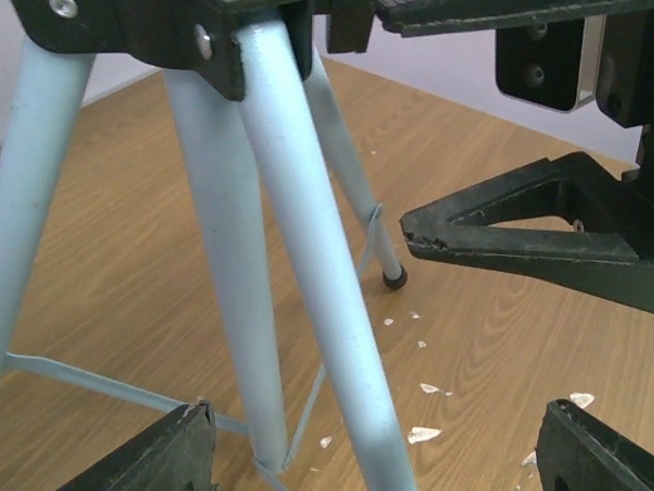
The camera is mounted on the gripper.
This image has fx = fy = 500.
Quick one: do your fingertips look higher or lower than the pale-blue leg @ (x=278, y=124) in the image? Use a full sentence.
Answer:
The fingertips are lower in the image.
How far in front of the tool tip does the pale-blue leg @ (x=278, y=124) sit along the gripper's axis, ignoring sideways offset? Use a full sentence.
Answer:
Looking down the gripper's axis, the fingertips are behind the pale-blue leg @ (x=278, y=124) by 0.022 m.
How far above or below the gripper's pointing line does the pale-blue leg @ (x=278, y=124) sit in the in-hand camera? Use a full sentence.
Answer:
Measured in the wrist cam image, the pale-blue leg @ (x=278, y=124)'s vertical distance from the end effector's aim line is 0.054 m up.
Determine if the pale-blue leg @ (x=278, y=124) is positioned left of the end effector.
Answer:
yes
